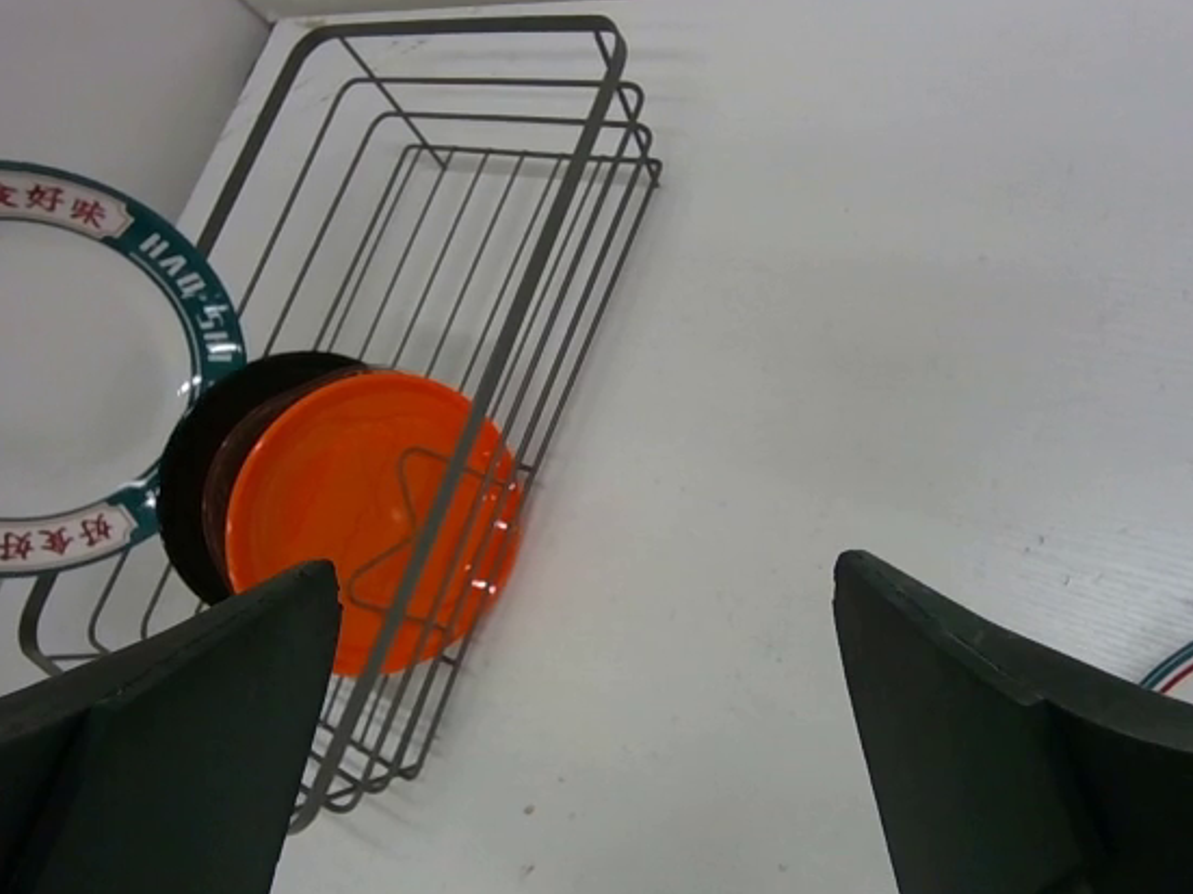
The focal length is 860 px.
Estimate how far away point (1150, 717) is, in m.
0.075
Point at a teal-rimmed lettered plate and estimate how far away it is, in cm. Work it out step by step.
Position in the image: (74, 336)
Endpoints: (81, 178), (81, 563)
Span in the image = 563 − 178 = 385 px
Real span ≈ 18.7 cm
Distance from the camera = focal length × real span / span in the image = 860 × 18.7 / 385 = 41.8 cm
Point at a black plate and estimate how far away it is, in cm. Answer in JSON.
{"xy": [193, 444], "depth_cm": 41.4}
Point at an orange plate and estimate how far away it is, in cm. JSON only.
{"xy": [338, 483], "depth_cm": 40.2}
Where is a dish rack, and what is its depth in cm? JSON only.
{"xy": [429, 208], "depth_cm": 59.1}
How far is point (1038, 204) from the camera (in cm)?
40.3
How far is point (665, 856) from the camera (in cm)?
38.4
